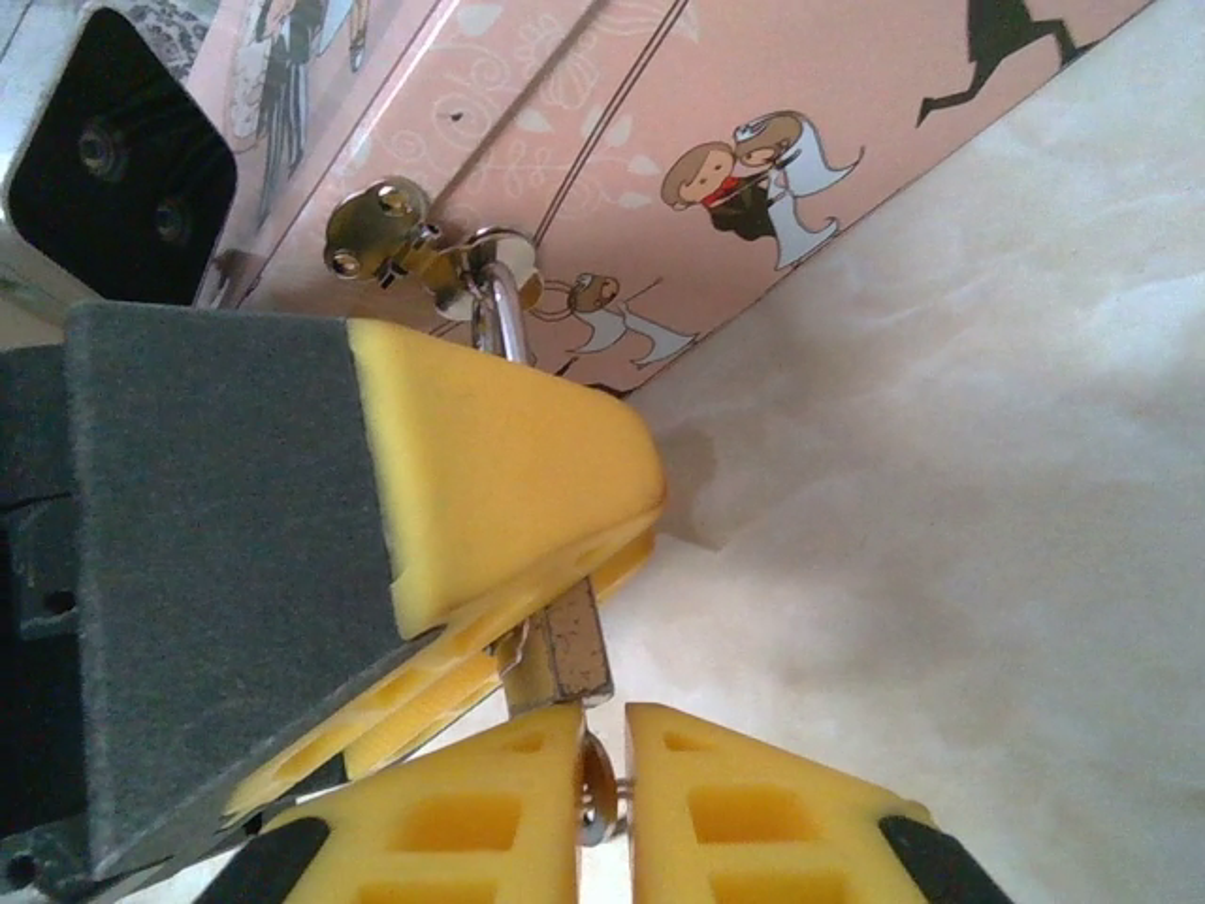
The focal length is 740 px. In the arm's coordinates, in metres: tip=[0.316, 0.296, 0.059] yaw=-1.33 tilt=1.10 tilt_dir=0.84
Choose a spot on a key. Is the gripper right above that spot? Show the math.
Key: at (599, 791)
Where the gripper would land: (607, 739)
Offset right in the image ≈ 0.004 m
Offset up in the image ≈ -0.006 m
Image right, in the arm's axes = (cos(yaw), sin(yaw)) = (cos(-1.33), sin(-1.33)) = (0.238, -0.971)
Image up, in the arm's axes = (-sin(yaw), cos(yaw)) = (0.971, 0.238)
Move = offset right · image right + offset up · image up = 0.004 · (0.238, -0.971) + (-0.006) · (0.971, 0.238) = (-0.005, -0.005) m
New position = tip + move = (0.316, 0.296) + (-0.005, -0.005) = (0.311, 0.291) m
Length of the move = √((-0.005)² + (-0.005)²) = 0.007 m
Lined up (within 0.02 m)? 0.007 < 0.02, so yes
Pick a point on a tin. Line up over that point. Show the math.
Tin: at (810, 113)
Where the gripper would land: (607, 739)
Offset right in the image ≈ 0.032 m
Offset up in the image ≈ 0.091 m
Image right, in the arm's axes = (cos(yaw), sin(yaw)) = (cos(-1.33), sin(-1.33)) = (0.238, -0.971)
Image up, in the arm's axes = (-sin(yaw), cos(yaw)) = (0.971, 0.238)
Move = offset right · image right + offset up · image up = 0.032 · (0.238, -0.971) + 0.091 · (0.971, 0.238) = (0.096, -0.009) m
New position = tip + move = (0.316, 0.296) + (0.096, -0.009) = (0.412, 0.287) m
Length of the move = √(0.096² + (-0.009)²) = 0.096 m
Lined up before moving (within 0.02 m)? 0.096 ≥ 0.02, so no
